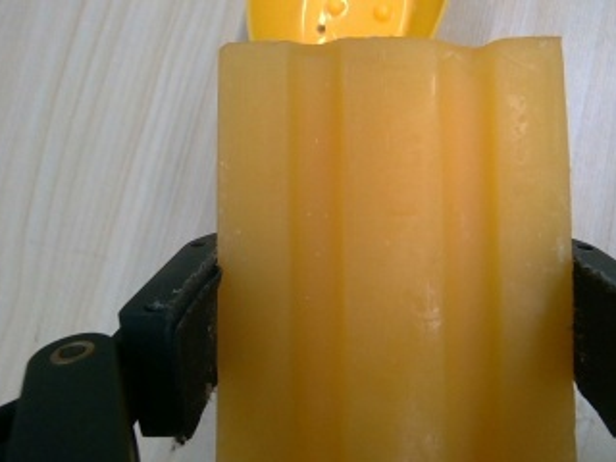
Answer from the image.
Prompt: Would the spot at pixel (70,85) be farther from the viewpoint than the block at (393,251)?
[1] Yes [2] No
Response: 1

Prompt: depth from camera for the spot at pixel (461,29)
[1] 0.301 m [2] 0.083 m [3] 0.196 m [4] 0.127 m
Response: 3

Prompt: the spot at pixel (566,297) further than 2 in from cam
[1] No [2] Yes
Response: 2

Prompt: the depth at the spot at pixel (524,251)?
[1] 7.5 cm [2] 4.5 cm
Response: 1

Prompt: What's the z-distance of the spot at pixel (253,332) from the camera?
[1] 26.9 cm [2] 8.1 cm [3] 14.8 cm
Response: 2

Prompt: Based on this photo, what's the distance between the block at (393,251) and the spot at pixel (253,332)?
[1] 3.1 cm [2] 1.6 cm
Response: 1

